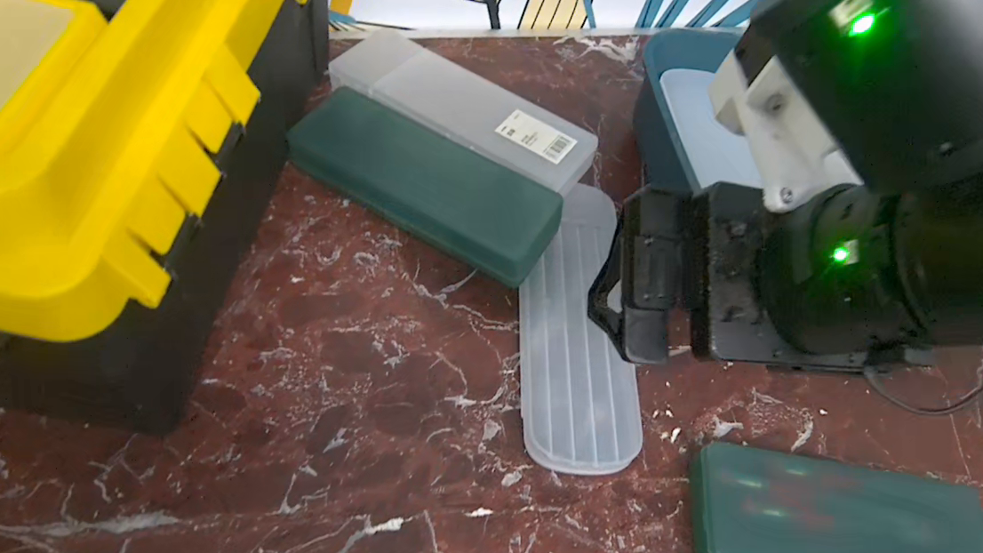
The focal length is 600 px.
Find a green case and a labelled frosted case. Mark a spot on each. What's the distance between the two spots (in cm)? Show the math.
Green case: pixel (419, 178), depth ≈ 41.9 cm
Labelled frosted case: pixel (395, 70), depth ≈ 47.8 cm
Offset in the image plane ≈ 10.0 cm
Depth offset = 47.8 − 41.9 = 5.9 cm
Distance = √(offset in the image plane² + depth offset²) = √(10.0² + 5.9²) = 11.6 cm
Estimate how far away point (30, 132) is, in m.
0.201
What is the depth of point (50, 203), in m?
0.198
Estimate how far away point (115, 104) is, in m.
0.222
